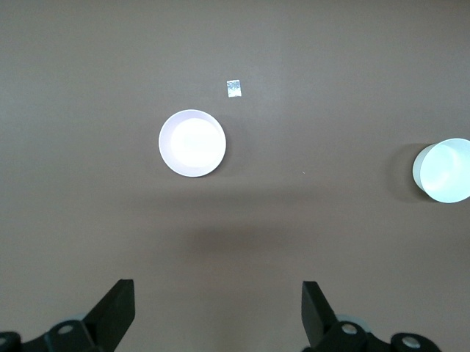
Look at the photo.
fingertip distance (the pink bowl at pixel (192, 144)): 410 millimeters
